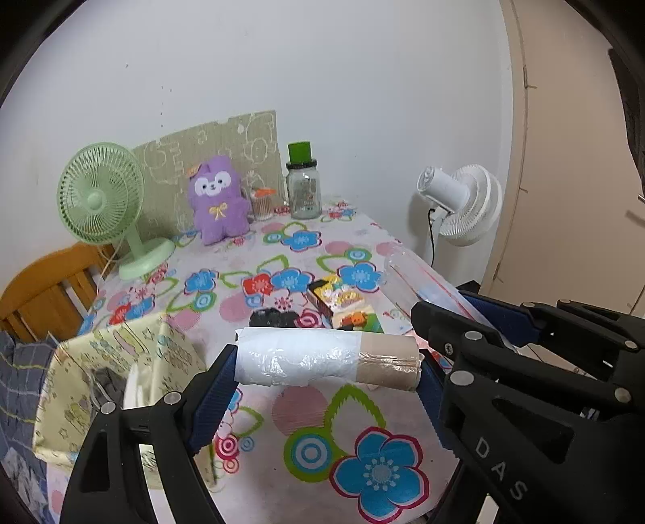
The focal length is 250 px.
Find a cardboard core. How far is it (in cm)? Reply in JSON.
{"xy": [327, 362], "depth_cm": 10.2}
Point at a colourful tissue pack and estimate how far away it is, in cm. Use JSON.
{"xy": [343, 306], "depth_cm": 30.5}
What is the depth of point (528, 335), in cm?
8.5
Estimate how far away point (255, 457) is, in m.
0.184
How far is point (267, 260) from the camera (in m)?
0.455
